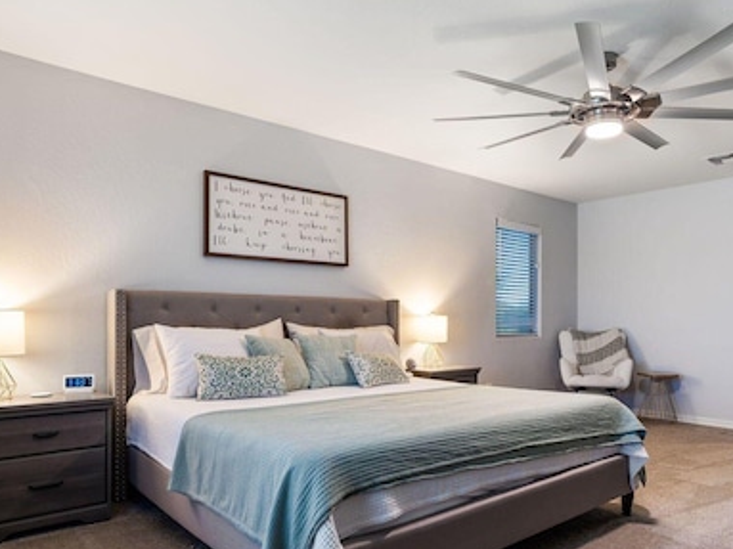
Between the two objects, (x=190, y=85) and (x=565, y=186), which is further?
(x=565, y=186)

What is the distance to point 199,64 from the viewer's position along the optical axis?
11.3ft

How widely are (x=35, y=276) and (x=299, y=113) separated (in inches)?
78.5

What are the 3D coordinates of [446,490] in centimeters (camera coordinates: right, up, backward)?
(32, -86, -213)

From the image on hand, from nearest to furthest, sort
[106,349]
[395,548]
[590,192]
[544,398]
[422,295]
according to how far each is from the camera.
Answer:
1. [395,548]
2. [544,398]
3. [106,349]
4. [422,295]
5. [590,192]

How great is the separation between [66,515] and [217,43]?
2617 millimetres

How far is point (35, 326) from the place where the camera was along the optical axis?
3.41 m

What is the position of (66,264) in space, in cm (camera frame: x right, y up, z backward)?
(-177, 4, -353)

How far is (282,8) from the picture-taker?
111 inches

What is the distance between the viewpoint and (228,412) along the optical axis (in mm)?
2680

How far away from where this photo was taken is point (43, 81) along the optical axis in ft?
11.5

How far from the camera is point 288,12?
9.36 feet

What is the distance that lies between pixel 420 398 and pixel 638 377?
413cm

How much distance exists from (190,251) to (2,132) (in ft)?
3.90

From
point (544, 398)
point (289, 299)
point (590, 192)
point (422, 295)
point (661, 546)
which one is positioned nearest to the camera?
point (661, 546)

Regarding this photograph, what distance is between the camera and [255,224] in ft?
13.9

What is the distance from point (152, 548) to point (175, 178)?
2325 mm

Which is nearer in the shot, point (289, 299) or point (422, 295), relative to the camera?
point (289, 299)

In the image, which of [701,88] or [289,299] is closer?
[701,88]

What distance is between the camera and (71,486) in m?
3.00

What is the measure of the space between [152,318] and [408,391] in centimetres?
170

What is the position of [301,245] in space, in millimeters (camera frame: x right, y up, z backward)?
(-491, 208, -4463)

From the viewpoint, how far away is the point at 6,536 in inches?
112
